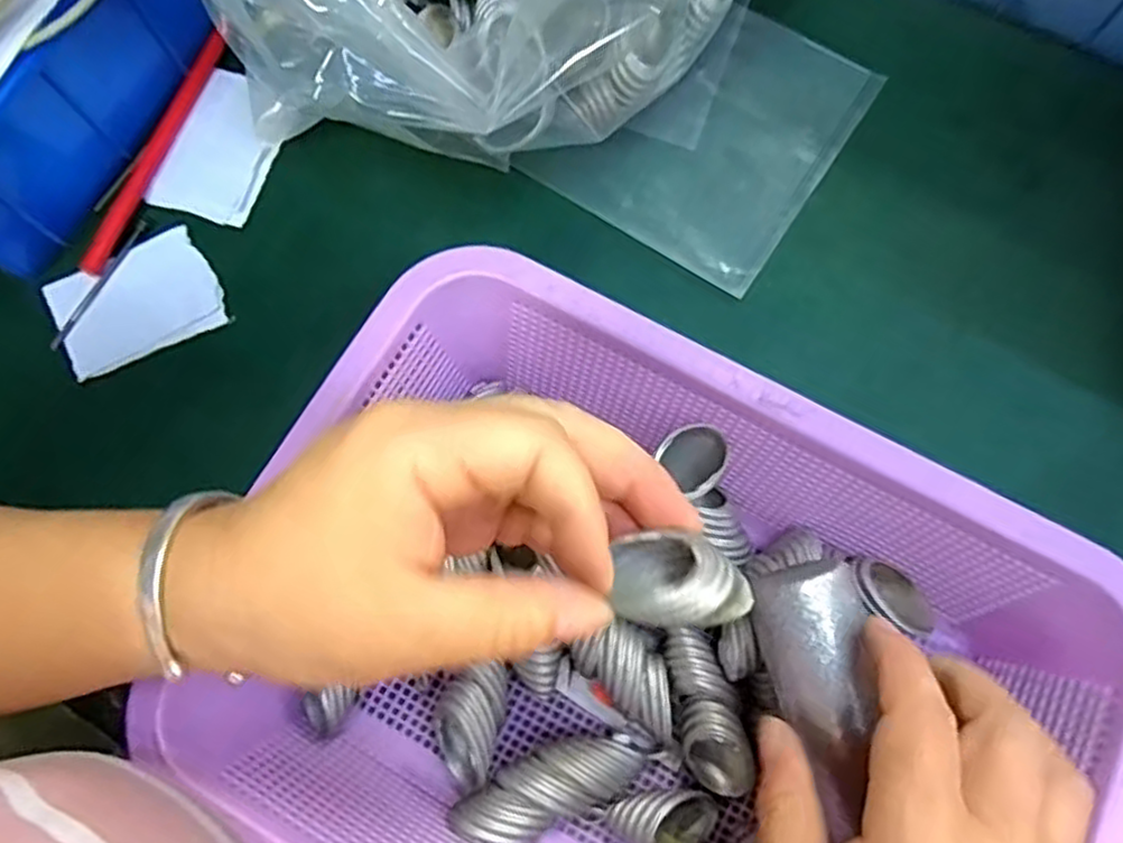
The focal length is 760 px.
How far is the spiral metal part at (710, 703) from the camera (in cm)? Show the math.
Endpoints: (687, 628), (729, 798)
True span ~ 7.1 cm
Span in the image = sqrt((729 - 687)**2 + (798 - 628)**2) = 175 px
Depth = focal length * true span / span in the image = 760 * 7.1 / 175 = 30.8 cm
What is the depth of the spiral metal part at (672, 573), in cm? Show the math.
Endpoints: (609, 595), (753, 596)
True span ~ 3.9 cm
Span in the image = sqrt((753 - 609)**2 + (596 - 595)**2) = 144 px
Depth = focal length * true span / span in the image = 760 * 3.9 / 144 = 20.6 cm
